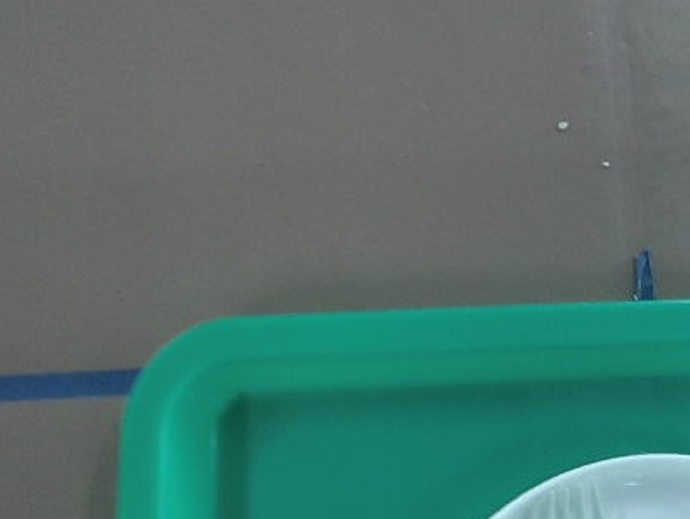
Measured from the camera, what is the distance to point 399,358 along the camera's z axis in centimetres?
25.3

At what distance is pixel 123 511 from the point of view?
243mm

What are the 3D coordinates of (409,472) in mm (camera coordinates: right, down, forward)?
(22, 74, 269)

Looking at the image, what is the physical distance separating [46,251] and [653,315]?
21.5 cm

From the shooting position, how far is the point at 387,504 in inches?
10.53

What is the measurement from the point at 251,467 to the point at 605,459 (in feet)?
0.406

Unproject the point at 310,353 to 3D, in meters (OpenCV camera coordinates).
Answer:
(-0.011, 0.030, 0.250)

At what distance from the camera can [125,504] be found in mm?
243

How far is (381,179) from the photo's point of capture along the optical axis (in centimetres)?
29.6

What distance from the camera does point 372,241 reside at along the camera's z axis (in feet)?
0.955

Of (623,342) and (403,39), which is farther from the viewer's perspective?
(403,39)

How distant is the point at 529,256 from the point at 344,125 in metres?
0.086

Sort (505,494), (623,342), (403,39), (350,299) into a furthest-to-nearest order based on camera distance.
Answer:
(403,39) → (350,299) → (505,494) → (623,342)

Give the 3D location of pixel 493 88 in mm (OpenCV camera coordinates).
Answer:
(58, -66, 302)

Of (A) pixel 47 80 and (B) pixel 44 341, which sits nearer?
(B) pixel 44 341

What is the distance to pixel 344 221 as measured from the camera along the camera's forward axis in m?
0.293

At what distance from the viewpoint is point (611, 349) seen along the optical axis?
0.250 metres

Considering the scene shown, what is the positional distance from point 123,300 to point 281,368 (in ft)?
0.229

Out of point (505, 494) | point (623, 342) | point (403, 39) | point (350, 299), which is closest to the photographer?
point (623, 342)

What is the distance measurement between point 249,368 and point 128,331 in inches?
2.25

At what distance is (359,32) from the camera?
310 mm

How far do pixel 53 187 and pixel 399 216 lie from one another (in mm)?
128

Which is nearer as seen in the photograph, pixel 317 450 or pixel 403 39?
pixel 317 450
